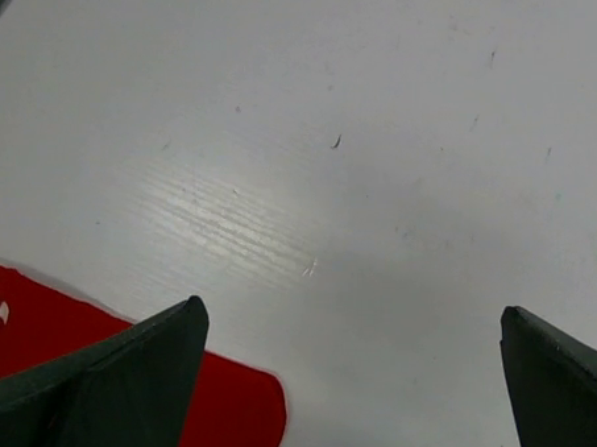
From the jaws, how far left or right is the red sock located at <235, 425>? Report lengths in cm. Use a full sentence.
For the fingers to line up with the red sock located at <235, 425>, the hand should shift 7.9 cm left.
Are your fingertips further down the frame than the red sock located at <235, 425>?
No.
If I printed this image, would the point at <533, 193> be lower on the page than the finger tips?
No.
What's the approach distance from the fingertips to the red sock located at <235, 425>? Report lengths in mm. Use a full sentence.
In the pointing direction, the distance still to close between the jaws and the red sock located at <235, 425> is 38 mm.
